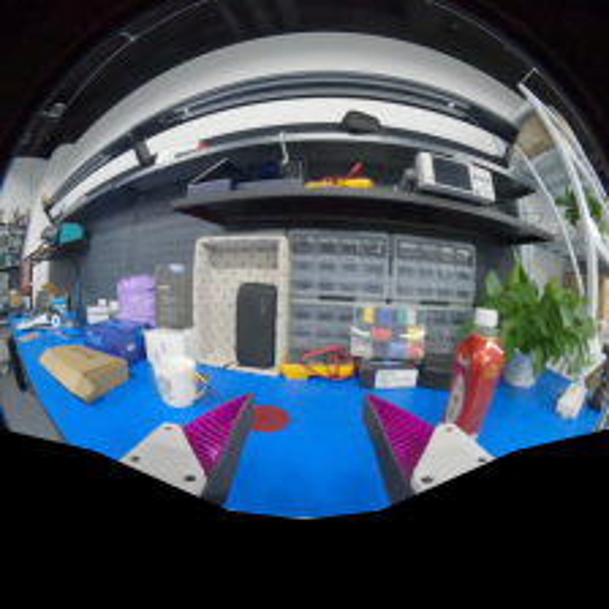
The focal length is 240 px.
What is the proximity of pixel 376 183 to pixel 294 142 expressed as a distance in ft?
1.06

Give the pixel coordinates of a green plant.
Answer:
(555, 324)

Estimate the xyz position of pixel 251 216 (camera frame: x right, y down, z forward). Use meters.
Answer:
(-0.189, -0.302, 0.771)

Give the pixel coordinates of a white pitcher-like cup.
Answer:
(175, 365)

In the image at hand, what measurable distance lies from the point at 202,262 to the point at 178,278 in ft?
0.39

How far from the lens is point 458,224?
0.62 metres

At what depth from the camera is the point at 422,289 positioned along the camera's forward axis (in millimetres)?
651

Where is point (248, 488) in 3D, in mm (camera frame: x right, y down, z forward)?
(-74, 240, 230)

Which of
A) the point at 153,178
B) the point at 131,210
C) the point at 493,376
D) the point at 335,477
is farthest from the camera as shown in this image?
the point at 131,210

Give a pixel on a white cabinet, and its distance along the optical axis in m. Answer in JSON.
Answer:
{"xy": [218, 303], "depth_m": 0.717}

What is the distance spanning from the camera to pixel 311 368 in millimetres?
619

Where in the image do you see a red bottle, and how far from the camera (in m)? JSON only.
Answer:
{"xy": [479, 376], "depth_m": 0.214}

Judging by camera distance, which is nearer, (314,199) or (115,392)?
(115,392)

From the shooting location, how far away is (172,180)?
86.2 cm

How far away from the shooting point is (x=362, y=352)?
629 mm

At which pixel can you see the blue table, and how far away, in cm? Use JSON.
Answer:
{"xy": [314, 449], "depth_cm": 32.6}

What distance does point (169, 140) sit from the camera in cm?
78.9

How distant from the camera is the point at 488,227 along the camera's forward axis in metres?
0.57

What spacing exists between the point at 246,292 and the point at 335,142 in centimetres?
52.3

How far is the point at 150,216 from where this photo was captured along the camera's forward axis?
96.1cm

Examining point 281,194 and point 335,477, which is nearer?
point 335,477

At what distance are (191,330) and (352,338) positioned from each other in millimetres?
464

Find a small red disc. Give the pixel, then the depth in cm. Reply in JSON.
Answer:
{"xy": [267, 417], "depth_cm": 41.9}
